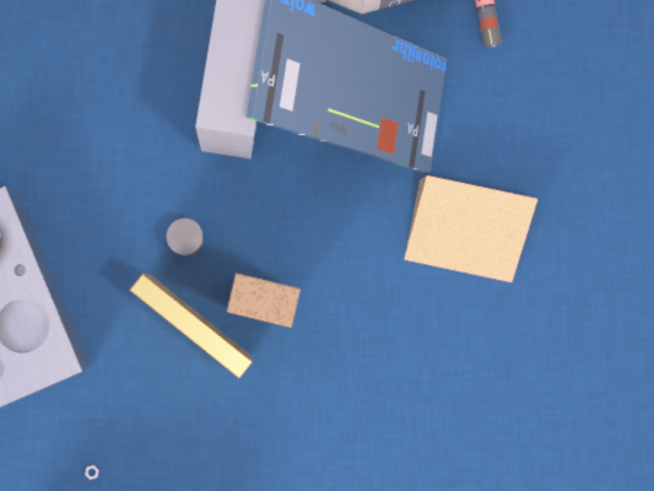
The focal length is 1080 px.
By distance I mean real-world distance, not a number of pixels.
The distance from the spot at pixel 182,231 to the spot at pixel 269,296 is 5.5 inches.
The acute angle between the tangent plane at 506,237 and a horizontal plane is 25 deg.
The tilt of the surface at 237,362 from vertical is 89 deg.
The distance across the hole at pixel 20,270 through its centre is 0.4 inches.
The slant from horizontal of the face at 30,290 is 0 deg.
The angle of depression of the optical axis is 85 deg.
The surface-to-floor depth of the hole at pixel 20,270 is 0.4 inches.
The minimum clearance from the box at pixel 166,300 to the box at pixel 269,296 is 0.7 inches.
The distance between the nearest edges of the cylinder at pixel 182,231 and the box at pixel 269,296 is 1.4 inches.
